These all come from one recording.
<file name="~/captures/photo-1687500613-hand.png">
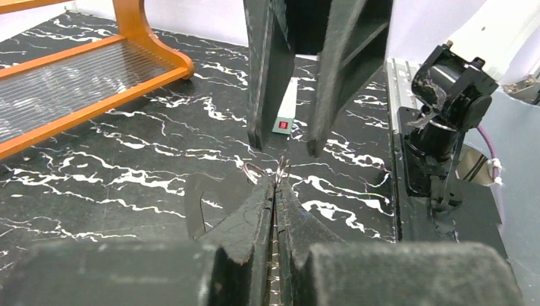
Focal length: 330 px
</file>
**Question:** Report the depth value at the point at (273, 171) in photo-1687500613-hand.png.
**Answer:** Roughly 41.7 centimeters from the viewpoint.

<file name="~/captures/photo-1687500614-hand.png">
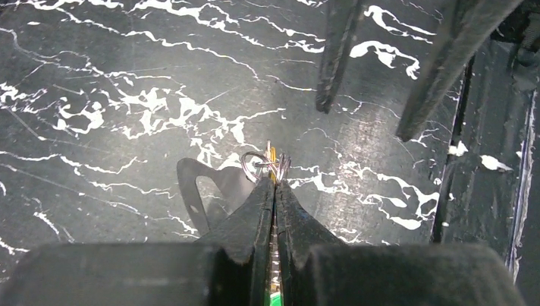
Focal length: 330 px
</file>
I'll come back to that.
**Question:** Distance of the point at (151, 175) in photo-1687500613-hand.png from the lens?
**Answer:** 39.8 centimeters, roughly.

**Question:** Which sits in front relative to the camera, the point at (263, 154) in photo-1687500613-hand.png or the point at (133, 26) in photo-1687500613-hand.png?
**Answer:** The point at (263, 154) in photo-1687500613-hand.png is the nearer one.

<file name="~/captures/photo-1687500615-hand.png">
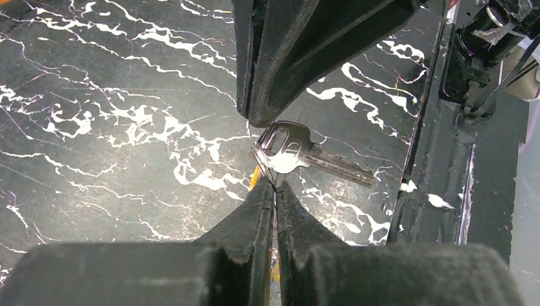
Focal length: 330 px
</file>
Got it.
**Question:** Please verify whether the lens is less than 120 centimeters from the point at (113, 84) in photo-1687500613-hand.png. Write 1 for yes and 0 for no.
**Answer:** 1

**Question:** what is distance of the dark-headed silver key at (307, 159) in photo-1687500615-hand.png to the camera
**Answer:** 14.9 centimeters, roughly.

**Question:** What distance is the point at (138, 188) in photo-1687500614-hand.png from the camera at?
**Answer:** That's 28.4 centimeters.

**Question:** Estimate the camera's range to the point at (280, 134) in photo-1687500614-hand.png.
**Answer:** Roughly 29.7 centimeters from the viewpoint.

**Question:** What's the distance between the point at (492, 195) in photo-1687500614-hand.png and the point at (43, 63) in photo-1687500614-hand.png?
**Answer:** It's about 43.2 centimeters.

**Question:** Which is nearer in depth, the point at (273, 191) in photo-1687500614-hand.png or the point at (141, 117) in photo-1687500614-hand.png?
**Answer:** The point at (273, 191) in photo-1687500614-hand.png is closer to the camera.

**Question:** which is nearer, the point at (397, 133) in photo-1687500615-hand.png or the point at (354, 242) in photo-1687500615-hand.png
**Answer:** That's the point at (354, 242) in photo-1687500615-hand.png.

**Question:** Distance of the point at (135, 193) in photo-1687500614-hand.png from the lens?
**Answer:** The camera is 28.3 centimeters from the point at (135, 193) in photo-1687500614-hand.png.

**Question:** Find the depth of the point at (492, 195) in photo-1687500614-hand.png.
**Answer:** That's 29.3 centimeters.

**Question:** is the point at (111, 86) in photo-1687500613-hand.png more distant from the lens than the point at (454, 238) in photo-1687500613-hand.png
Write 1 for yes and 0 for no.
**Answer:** 1

